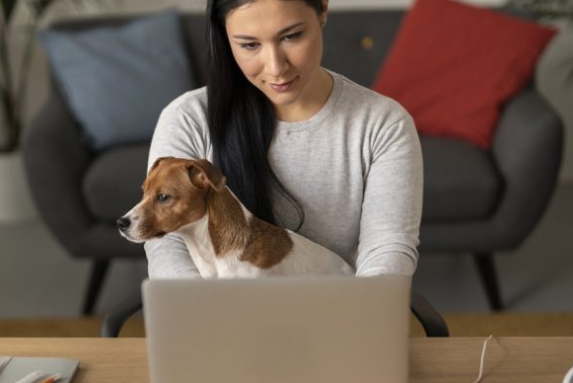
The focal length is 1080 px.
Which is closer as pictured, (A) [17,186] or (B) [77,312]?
(B) [77,312]

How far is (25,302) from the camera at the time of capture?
3.34 m

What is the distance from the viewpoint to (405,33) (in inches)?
142

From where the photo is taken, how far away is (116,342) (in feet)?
5.24

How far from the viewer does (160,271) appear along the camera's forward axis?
1736mm

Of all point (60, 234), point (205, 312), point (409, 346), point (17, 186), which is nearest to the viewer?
point (205, 312)

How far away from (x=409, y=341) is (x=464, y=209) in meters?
1.63

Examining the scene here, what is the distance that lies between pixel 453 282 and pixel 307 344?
2335 mm

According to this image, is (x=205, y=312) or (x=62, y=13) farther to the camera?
(x=62, y=13)

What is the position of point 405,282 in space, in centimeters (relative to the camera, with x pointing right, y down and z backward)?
(13, 10, -123)

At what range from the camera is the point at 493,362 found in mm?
1536

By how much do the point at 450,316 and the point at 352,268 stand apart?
4.82ft

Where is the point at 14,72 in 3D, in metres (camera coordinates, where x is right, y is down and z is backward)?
(-1.09, -0.48, -4.29)

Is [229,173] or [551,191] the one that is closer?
[229,173]

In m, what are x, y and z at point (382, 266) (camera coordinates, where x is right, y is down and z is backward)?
(0.15, 0.11, -1.68)

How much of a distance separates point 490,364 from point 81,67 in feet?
7.25

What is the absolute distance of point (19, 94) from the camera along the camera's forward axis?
4.00 meters

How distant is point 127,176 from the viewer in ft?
10.2

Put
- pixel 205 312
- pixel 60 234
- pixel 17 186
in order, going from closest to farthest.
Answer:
pixel 205 312, pixel 60 234, pixel 17 186

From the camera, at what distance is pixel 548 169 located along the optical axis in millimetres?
3156

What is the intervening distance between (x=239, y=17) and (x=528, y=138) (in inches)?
67.1

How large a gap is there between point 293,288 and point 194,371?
0.16 metres

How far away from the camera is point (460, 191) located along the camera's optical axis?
316cm
